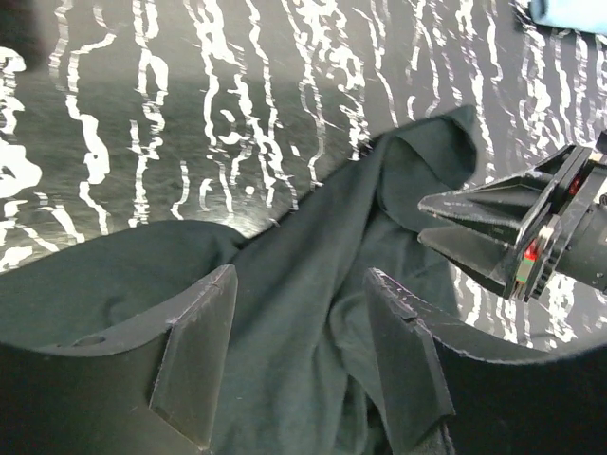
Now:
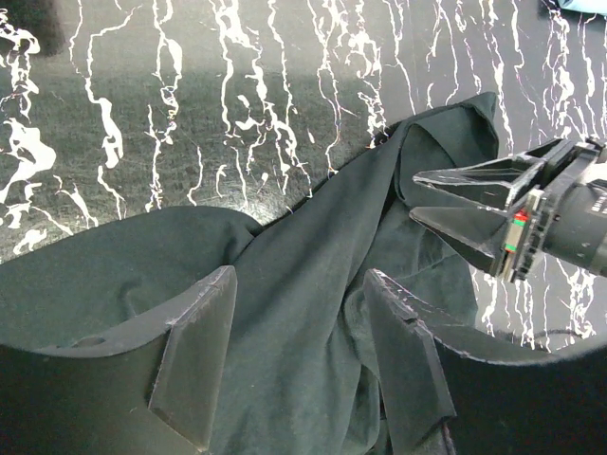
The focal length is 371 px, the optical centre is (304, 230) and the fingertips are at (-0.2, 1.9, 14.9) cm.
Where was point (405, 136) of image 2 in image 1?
[387, 149]
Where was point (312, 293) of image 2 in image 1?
[298, 305]
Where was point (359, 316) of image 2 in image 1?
[344, 326]
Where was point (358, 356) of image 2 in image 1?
[343, 366]
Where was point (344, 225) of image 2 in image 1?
[329, 236]
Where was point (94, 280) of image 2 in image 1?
[79, 296]
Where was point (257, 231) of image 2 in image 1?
[243, 244]
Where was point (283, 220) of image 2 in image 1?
[268, 232]
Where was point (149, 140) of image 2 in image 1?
[133, 156]
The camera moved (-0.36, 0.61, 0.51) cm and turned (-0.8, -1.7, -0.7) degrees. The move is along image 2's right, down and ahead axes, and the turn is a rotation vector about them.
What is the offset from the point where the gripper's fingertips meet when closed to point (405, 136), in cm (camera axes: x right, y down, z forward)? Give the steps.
Match in image 1: (387, 149)
Lens distortion: small
With the camera's turn undone = (387, 149) rotated by (0.8, 1.7, 0.7) degrees = (400, 144)
Shift in y = 144 - 136 = 8 px, too small to triangulate
Estimated depth ≈ 35.6 cm
Right of the camera = (x - centre x) · depth / focal length = (405 - 304) · 35.6 / 371 = 9.7 cm
Down from the camera = (y - centre y) · depth / focal length = (136 - 230) · 35.6 / 371 = -9.0 cm
From the fingertips = (right, down, depth) - fingertips = (9.7, -9.0, 35.6) - (-0.2, 1.9, 14.9) = (9.9, -10.9, 20.7) cm
Would the fingertips close on that exact spot? no
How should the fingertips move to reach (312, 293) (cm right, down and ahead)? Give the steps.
Match in image 1: (298, 305)
Lens distortion: small
With the camera's turn undone = (298, 305) rotated by (0.8, 1.7, 0.7) degrees = (308, 300)
Shift in y = 300 - 293 = 7 px, too small to triangulate
Estimated depth ≈ 29.1 cm
Right of the camera = (x - centre x) · depth / focal length = (312 - 304) · 29.1 / 371 = 0.6 cm
Down from the camera = (y - centre y) · depth / focal length = (293 - 230) · 29.1 / 371 = 4.9 cm
From the fingertips = (right, down, depth) - fingertips = (0.6, 4.9, 29.1) - (-0.2, 1.9, 14.9) = (0.8, 3.0, 14.2) cm
Would the fingertips close on that exact spot? no
